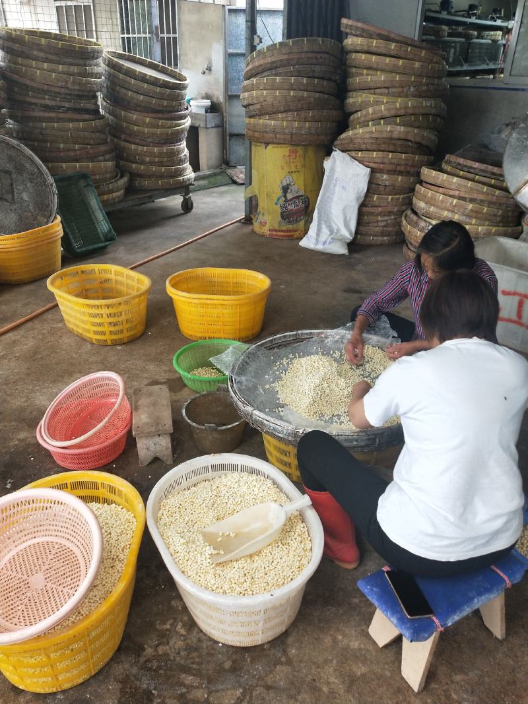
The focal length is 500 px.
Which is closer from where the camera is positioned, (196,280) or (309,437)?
(309,437)

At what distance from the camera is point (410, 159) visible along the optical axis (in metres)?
4.38

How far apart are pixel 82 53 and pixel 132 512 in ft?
13.6

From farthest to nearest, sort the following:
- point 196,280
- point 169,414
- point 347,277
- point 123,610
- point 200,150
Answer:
point 200,150
point 347,277
point 196,280
point 169,414
point 123,610

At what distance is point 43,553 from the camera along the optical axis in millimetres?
1434

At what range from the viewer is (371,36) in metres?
4.09

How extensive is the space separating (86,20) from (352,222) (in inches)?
279

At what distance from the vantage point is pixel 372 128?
426 cm

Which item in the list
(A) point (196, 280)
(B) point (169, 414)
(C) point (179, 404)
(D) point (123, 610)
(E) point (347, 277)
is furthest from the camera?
(E) point (347, 277)

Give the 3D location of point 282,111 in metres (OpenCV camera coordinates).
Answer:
(0.16, -2.11, 4.39)

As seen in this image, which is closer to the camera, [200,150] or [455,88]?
[455,88]

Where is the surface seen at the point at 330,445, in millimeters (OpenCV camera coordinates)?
(200, 280, 1502)

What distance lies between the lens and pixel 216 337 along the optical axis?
2939mm

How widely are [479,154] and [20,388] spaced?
12.4ft

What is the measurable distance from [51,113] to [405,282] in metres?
3.61

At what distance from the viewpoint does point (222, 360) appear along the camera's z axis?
239 centimetres

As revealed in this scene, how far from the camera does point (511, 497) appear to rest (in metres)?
1.13

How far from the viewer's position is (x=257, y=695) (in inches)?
51.0

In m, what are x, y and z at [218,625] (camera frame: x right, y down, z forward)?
(-0.12, 0.74, 1.36)

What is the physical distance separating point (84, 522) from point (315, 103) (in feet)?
13.4

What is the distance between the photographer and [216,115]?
7934mm

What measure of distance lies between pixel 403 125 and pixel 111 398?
11.3ft
